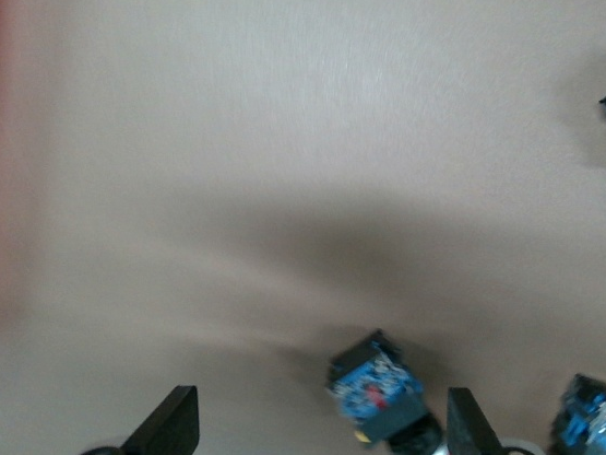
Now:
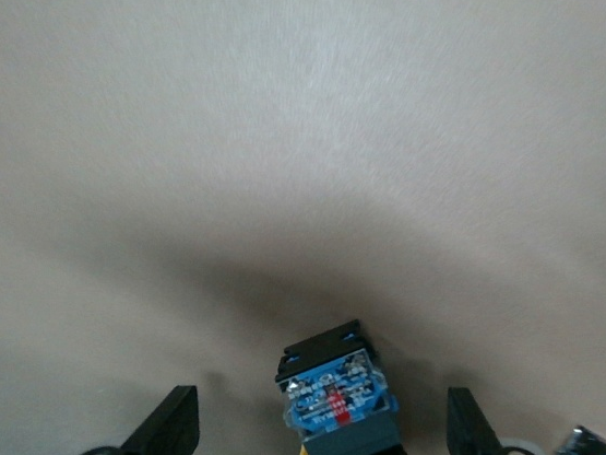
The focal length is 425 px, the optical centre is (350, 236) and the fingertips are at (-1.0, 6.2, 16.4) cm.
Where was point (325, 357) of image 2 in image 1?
[358, 362]
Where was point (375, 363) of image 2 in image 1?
[395, 362]
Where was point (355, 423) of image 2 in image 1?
[391, 407]
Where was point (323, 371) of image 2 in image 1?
[358, 374]
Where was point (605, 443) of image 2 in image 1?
[602, 385]
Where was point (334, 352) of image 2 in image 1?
[364, 358]
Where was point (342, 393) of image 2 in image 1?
[376, 387]
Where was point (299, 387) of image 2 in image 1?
[344, 388]
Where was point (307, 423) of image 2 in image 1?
[356, 413]
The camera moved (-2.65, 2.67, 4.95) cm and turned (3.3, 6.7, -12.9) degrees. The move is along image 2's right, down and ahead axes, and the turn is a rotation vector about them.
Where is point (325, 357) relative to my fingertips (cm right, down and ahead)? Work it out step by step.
Match in image 1: (358, 362)
Lens distortion: small
Corrected for the turn = (358, 362) rotated by (-3.3, -6.7, 12.9) degrees = (276, 383)
Disparity in x = 276 - 325 = -49 px
Pixels from centre = 276 - 350 = -74 px
Depth = (focal length × move right - pixels from centre × move ahead) / disparity = (425 × (-2.65) - (-74) × 4.95) / (-49) = (-1126.25 - (-366.3)) / (-49) = -759.95 / (-49) = 15.5 cm
Right of the camera = (x - centre x) × depth / focal length = (325 - 350) × 15.5 / 425 = -0.9 cm
Down from the camera = (y - centre y) × depth / focal length = (357 - 236) × 15.5 / 425 = 4.4 cm
Offset = (right, down, depth) - fingertips = (-0.9, 4.4, 15.5) - (-1.0, 6.2, 16.4) = (0.1, -1.8, -0.9) cm
Between the fingers? no
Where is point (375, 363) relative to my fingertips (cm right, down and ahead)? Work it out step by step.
Match in image 1: (395, 362)
Lens distortion: small
Corrected for the turn = (395, 362) rotated by (-3.3, -6.7, 12.9) degrees = (313, 390)
Disparity in x = 313 - 375 = -62 px
Pixels from centre = 313 - 350 = -37 px
Depth = (focal length × move right - pixels from centre × move ahead) / disparity = (425 × (-2.65) - (-37) × 4.95) / (-62) = (-1126.25 - (-183.15)) / (-62) = -943.1 / (-62) = 15.2 cm
Right of the camera = (x - centre x) × depth / focal length = (375 - 350) × 15.2 / 425 = 0.9 cm
Down from the camera = (y - centre y) × depth / focal length = (363 - 236) × 15.2 / 425 = 4.5 cm
Offset = (right, down, depth) - fingertips = (0.9, 4.5, 15.2) - (-1.0, 6.2, 16.4) = (1.9, -1.7, -1.2) cm
Between the fingers? maybe
